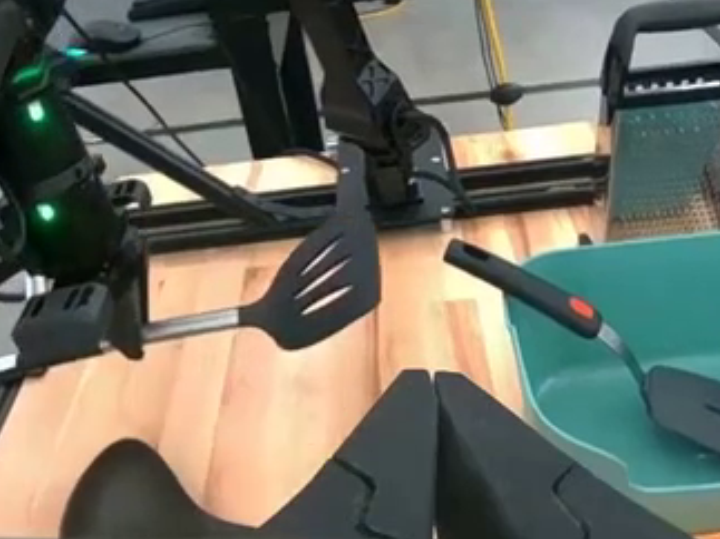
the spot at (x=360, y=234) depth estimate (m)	0.552
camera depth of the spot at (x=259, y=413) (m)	0.608
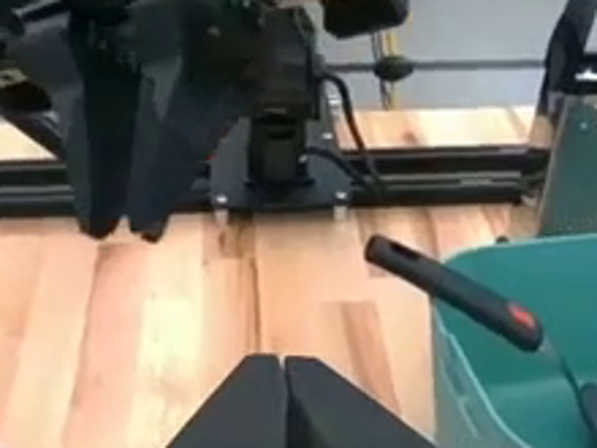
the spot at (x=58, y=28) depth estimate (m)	0.308
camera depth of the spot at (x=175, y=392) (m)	0.627
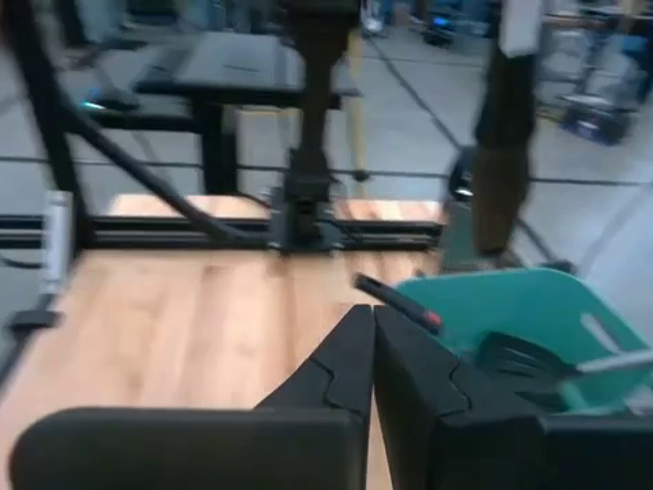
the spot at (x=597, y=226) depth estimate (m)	2.696
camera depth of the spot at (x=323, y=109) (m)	0.600
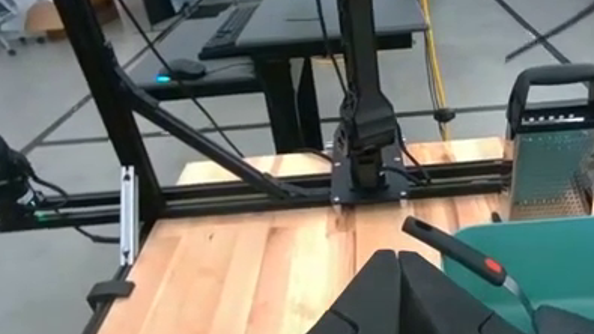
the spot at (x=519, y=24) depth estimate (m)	4.249
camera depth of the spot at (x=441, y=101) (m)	1.396
